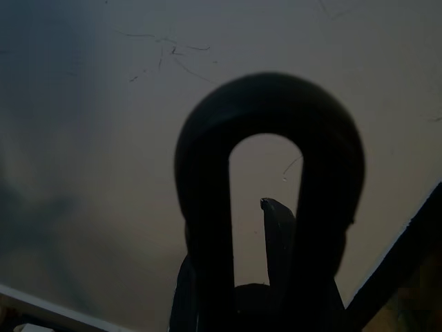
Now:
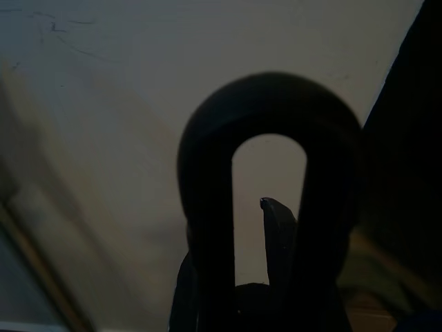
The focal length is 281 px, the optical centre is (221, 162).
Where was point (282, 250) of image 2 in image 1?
on the gripper
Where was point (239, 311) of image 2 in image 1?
on the gripper
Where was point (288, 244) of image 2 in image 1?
on the gripper
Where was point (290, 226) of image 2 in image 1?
on the gripper
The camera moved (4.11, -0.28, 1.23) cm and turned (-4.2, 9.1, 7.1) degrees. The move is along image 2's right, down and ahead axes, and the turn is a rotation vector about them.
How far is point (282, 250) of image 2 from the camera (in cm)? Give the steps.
Match in image 1: it moves with the camera, so can't triangulate
Estimated depth ≈ 8.2 cm
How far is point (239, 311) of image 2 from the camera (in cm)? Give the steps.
Match in image 1: it moves with the camera, so can't triangulate
Estimated depth ≈ 7.0 cm
